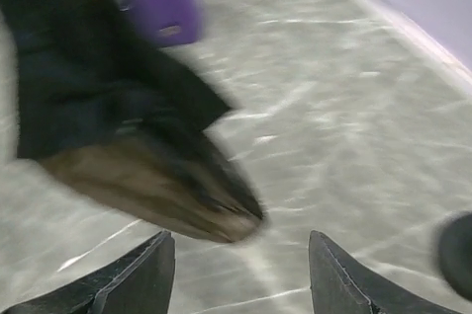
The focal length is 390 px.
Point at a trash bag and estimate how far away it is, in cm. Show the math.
Location: (115, 116)
Endpoints: (39, 163), (163, 53)
Size in the image = √((163 - 39)² + (163 - 53)²) = 166 px
Actual size ≈ 9.7 cm
Depth = focal length × actual size / size in the image = 390 × 9.7 / 166 = 22.8 cm
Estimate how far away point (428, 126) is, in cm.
54.8
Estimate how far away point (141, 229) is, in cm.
50.3
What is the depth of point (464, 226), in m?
0.476
